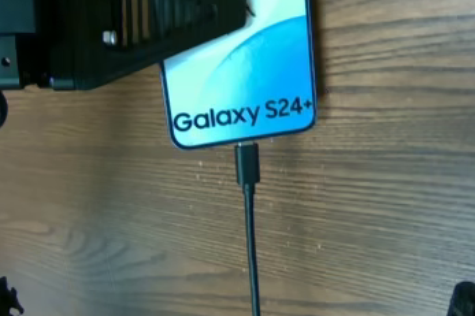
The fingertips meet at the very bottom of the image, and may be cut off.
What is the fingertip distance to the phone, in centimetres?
approximately 13.4 cm
